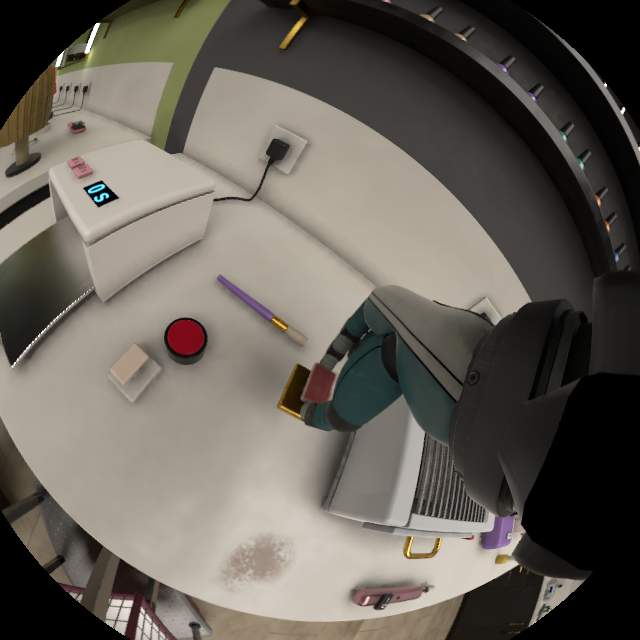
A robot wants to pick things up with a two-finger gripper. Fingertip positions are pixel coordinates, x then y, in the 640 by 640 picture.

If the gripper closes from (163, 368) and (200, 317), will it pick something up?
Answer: Yes

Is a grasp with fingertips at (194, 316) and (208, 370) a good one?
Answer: Yes

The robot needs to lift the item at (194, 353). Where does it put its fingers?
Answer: [[155, 342], [216, 345]]

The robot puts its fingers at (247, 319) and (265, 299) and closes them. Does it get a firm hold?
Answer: Yes

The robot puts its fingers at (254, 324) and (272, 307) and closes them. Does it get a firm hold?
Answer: Yes

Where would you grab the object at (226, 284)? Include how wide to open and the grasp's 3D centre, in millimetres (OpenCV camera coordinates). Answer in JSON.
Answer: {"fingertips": [[252, 319], [266, 303]], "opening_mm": 36, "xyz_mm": [-79, -12, 287]}

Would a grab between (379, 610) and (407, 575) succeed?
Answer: Yes

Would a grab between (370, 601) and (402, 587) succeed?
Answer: No

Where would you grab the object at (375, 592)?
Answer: [[364, 615], [385, 575]]

